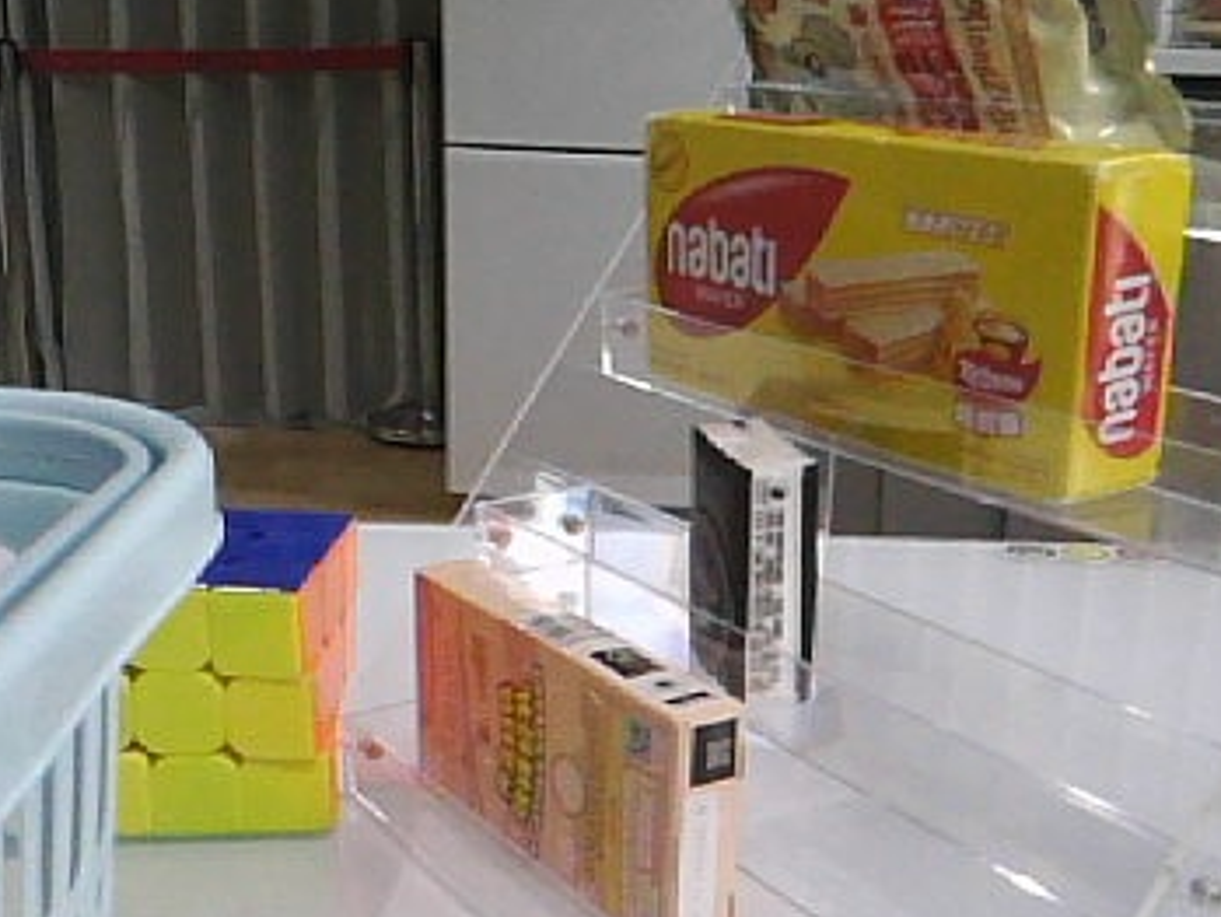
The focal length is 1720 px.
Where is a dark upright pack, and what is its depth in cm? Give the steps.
Location: (760, 554)
Opposite edges: (752, 425), (752, 701)
Apparent span = 701 - 425 = 276 px
Real span ~ 8.2 cm
Distance = focal length * real span / apparent span = 1720 * 8.2 / 276 = 51.1 cm
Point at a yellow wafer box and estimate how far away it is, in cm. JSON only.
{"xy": [911, 278], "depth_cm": 49.1}
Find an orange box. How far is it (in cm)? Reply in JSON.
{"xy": [568, 743], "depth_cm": 51.9}
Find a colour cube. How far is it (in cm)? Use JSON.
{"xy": [250, 698], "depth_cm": 56.3}
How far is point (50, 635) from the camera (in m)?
0.255
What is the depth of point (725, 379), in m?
0.570
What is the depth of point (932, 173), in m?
0.477
